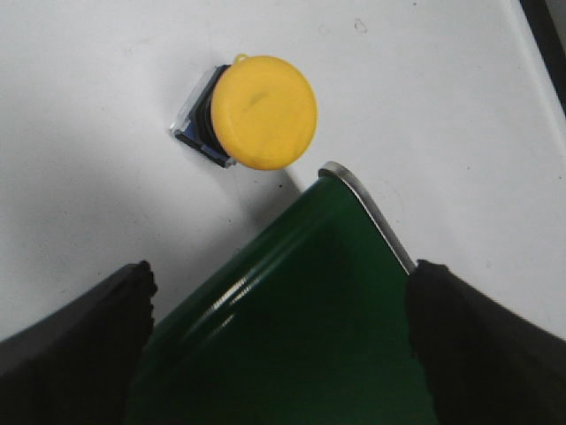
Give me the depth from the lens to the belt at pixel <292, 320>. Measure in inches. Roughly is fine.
About 6 in

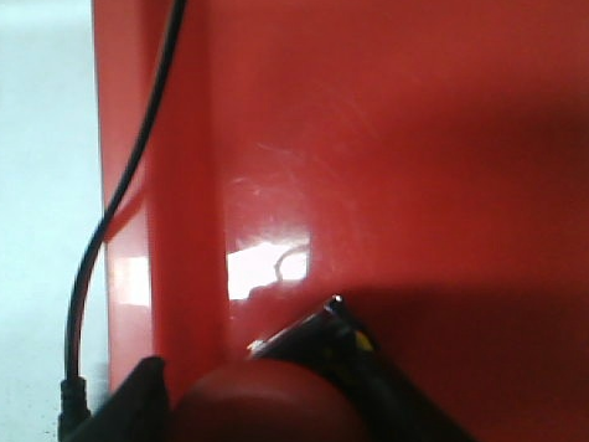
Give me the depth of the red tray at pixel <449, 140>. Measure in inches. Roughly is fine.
About 7 in

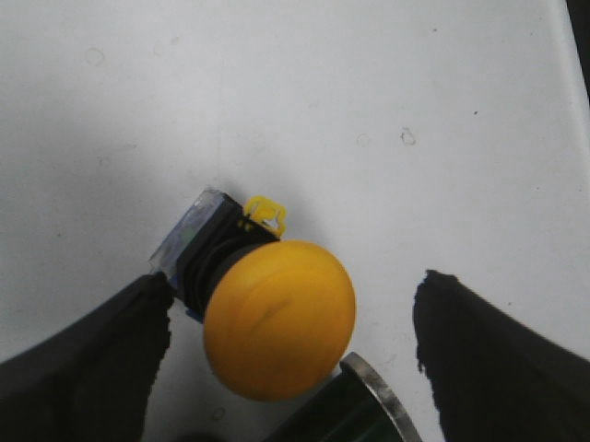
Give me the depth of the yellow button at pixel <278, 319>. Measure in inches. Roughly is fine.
About 4 in

